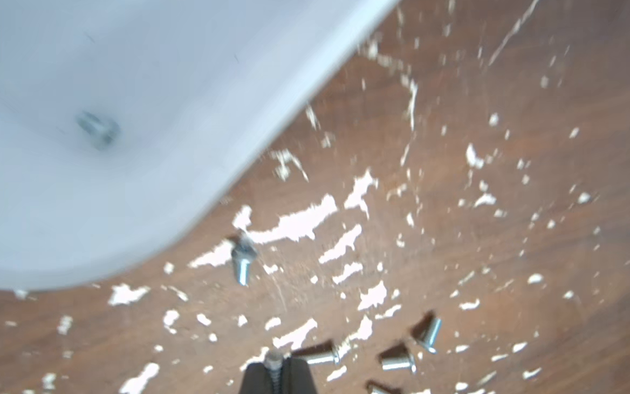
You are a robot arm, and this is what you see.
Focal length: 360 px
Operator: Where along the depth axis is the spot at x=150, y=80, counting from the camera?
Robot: about 12.7 cm
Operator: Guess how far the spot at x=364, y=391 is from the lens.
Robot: about 19.7 cm
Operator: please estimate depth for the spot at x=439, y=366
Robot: about 20.9 cm
